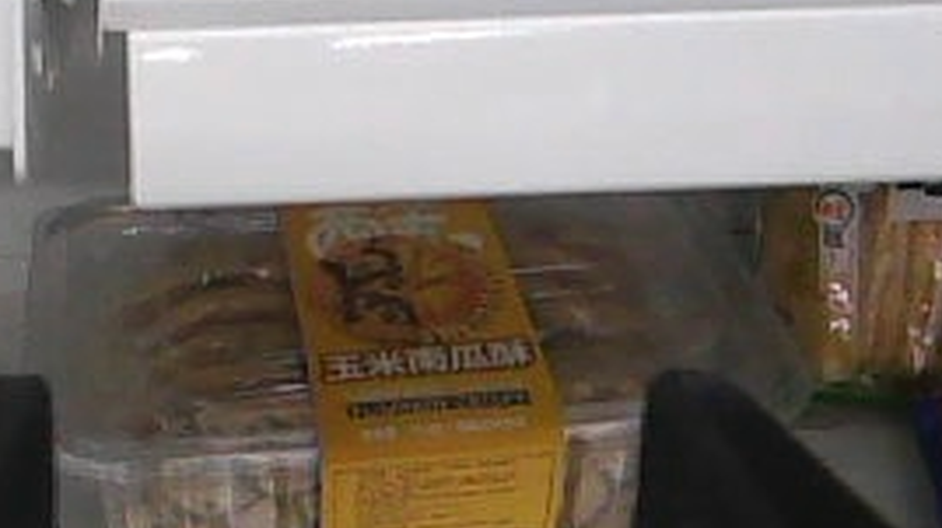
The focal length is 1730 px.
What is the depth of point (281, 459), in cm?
49.8
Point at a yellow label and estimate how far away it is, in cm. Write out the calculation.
Pixel: (435, 393)
Edges: (316, 417), (560, 395)
Apparent size = √((560 - 316)² + (417 - 395)²) = 245 px
Actual size ≈ 7.2 cm
Depth = focal length · actual size / apparent size = 1730 · 7.2 / 245 = 50.8 cm
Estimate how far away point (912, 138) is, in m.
0.276
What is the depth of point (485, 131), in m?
0.273
